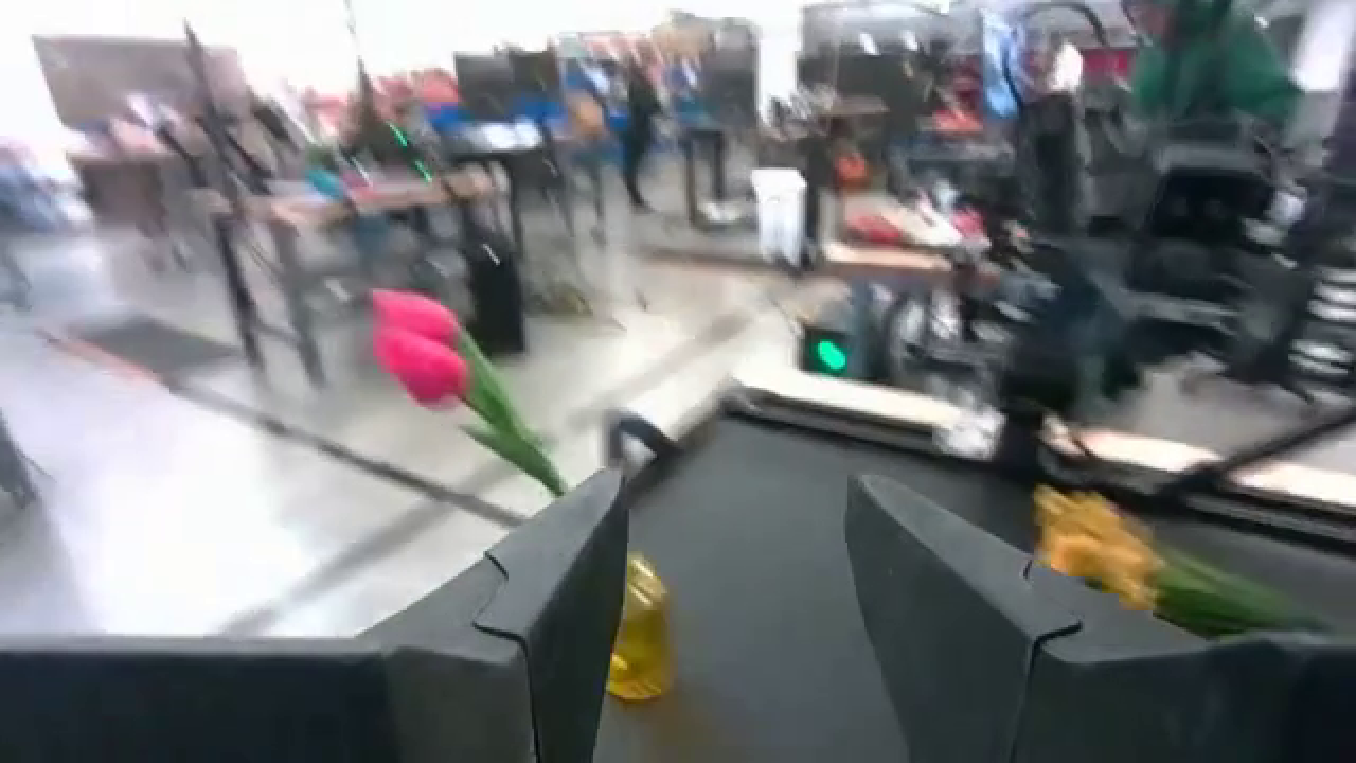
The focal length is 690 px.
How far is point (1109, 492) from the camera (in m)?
0.721
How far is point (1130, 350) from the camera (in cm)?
40.3
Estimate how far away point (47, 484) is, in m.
2.512
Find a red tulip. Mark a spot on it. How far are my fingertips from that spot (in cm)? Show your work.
Where the fingertips would meet: pixel (746, 508), depth ≈ 11.0 cm
Red tulip: pixel (420, 361), depth ≈ 36.1 cm
Ahead = object depth − fingertip depth = 36.1 − 11.0 = 25.1 cm
Right of the fingertips ≈ -14.8 cm
Down from the fingertips ≈ -3.3 cm
Distance = √(ahead² + right² + down²) = √(25.1² + (-14.8)² + (-3.3)²) = 29.3 cm
